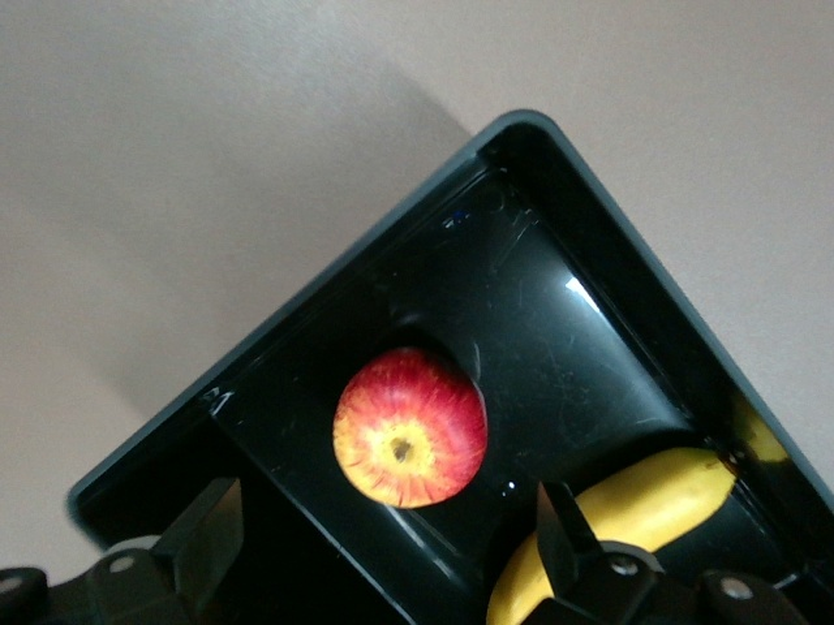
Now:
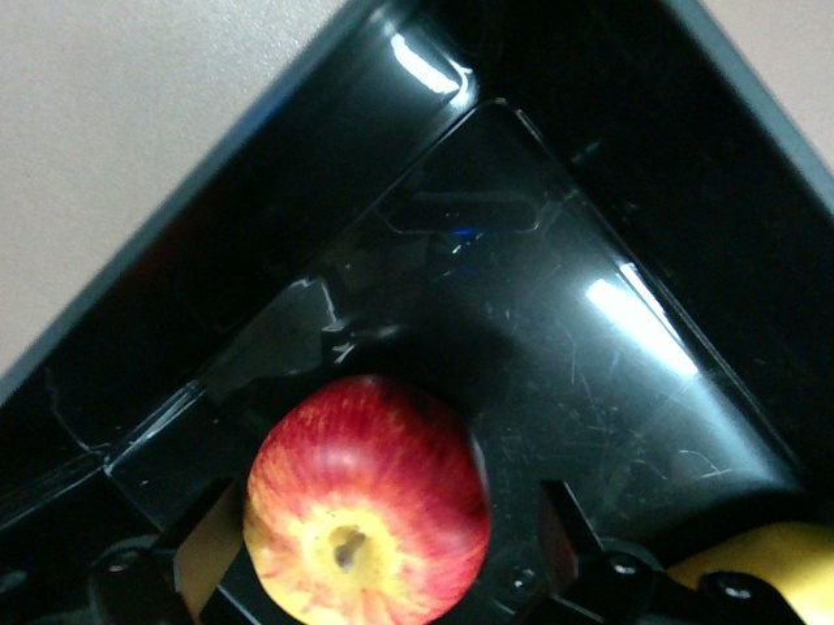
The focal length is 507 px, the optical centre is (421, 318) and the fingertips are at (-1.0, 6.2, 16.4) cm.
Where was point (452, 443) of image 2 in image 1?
[466, 388]
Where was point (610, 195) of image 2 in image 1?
[567, 233]
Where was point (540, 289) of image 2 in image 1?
[523, 292]
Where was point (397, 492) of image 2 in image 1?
[433, 415]
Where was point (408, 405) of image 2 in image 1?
[439, 365]
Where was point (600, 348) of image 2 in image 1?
[561, 332]
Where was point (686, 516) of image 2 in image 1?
[615, 445]
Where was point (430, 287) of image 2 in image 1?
[450, 290]
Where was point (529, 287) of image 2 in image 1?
[516, 291]
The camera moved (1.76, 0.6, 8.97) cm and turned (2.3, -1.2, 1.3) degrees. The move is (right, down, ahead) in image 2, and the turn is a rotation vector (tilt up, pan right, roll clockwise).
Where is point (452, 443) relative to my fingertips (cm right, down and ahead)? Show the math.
Same point in image 1: (466, 388)
Lens distortion: small
With the camera's turn undone = (466, 388) rotated by (-2.3, 1.2, -1.3) degrees = (479, 408)
Disparity in y = 408 - 443 = -35 px
Pixels from centre = 408 - 318 = 90 px
Depth = (focal length * move down - pixels from centre * move ahead) / disparity = (507 * 0.6 - 90 * 8.97) / (-35) = (304.2 - 807.3) / (-35) = -503.1 / (-35) = 14.4 cm
Right of the camera = (x - centre x) * depth / focal length = (452 - 421) * 14.4 / 507 = 0.9 cm
Down from the camera = (y - centre y) * depth / focal length = (443 - 318) * 14.4 / 507 = 3.6 cm
From the fingertips = (right, down, depth) - fingertips = (0.9, 3.6, 14.4) - (-1.0, 6.2, 16.4) = (1.9, -2.6, -2.0) cm
Between the fingers? no
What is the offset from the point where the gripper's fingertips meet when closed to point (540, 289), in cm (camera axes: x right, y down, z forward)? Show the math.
Same point in image 1: (523, 292)
Lens distortion: small
With the camera's turn undone = (523, 292) rotated by (-2.3, 1.2, -1.3) degrees = (534, 310)
Disparity in y = 310 - 289 = 21 px
Pixels from centre = 310 - 318 = -8 px
Depth = (focal length * move down - pixels from centre * move ahead) / disparity = (507 * 0.6 - (-8) * 8.97) / 21 = (304.2 - (-71.76)) / 21 = 375.96 / 21 = 17.9 cm
Right of the camera = (x - centre x) * depth / focal length = (540 - 421) * 17.9 / 507 = 4.2 cm
Down from the camera = (y - centre y) * depth / focal length = (289 - 318) * 17.9 / 507 = -1.0 cm
From the fingertips = (right, down, depth) - fingertips = (4.2, -1.0, 17.9) - (-1.0, 6.2, 16.4) = (5.2, -7.2, 1.5) cm
Between the fingers? no
